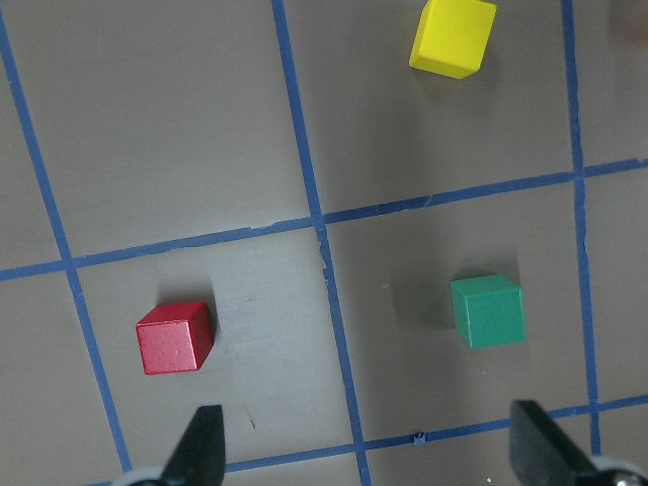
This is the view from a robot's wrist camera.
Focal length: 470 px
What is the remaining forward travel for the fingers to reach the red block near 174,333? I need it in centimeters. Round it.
About 24 cm

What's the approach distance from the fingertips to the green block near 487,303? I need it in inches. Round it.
About 9 in

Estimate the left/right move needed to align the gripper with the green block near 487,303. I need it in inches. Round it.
Right: 5 in

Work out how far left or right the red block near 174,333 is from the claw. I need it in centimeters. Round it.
Left: 15 cm

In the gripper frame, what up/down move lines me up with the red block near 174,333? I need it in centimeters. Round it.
Down: 5 cm

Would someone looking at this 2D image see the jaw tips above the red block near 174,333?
No

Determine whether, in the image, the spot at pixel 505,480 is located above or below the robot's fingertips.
Below

